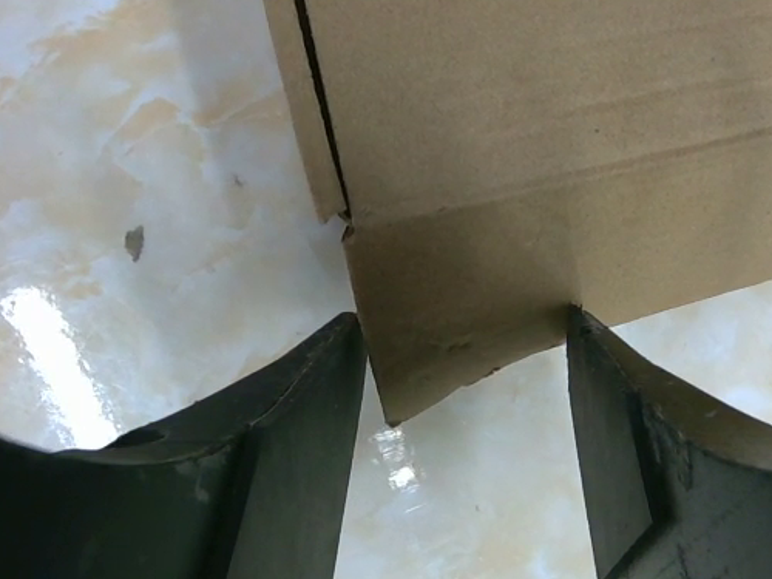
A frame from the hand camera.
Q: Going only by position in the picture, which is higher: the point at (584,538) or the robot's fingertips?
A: The robot's fingertips.
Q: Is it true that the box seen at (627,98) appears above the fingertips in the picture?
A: Yes.
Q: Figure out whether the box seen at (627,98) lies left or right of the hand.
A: Right.
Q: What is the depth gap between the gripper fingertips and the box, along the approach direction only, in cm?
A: 2.3 cm.
